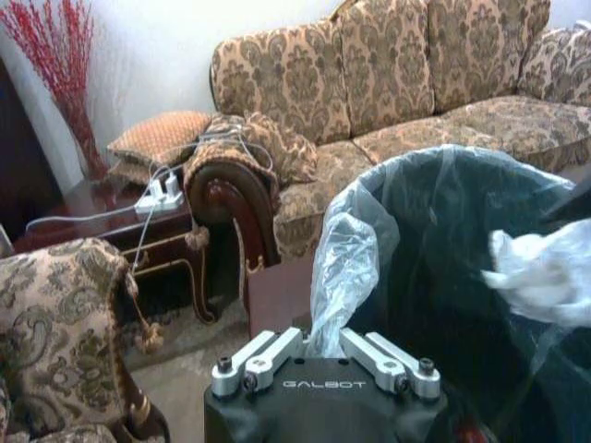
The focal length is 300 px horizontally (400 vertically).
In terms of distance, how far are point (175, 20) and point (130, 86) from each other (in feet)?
1.35

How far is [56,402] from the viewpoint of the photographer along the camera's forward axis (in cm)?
69.5

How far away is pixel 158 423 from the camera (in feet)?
3.08

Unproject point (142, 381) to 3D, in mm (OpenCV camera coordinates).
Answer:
(-685, 521, 1301)

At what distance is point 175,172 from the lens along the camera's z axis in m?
1.35

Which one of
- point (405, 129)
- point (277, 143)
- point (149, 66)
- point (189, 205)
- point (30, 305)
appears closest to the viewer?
point (30, 305)

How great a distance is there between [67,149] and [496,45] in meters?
2.67

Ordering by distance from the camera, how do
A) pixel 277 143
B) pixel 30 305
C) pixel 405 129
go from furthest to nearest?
1. pixel 405 129
2. pixel 277 143
3. pixel 30 305

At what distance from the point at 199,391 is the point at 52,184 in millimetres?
1501

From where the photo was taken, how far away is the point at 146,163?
4.745ft

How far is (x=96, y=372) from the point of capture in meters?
0.72

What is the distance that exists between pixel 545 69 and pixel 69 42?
2646 mm

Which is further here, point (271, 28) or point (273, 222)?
point (271, 28)

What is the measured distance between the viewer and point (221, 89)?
5.375ft

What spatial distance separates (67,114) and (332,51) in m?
1.49

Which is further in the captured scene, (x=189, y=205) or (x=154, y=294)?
(x=154, y=294)

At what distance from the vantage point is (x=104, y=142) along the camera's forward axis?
6.217 ft

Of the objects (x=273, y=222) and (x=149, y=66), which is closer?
(x=273, y=222)

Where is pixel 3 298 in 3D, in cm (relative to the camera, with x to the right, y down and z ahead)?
(-68.6, 13.2, 69.3)

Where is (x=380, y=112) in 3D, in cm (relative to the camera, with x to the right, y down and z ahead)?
(48.2, -49.1, 176.8)

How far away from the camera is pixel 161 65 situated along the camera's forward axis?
1.83 meters

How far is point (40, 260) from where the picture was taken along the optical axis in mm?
747

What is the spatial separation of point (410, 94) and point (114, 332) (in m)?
1.71
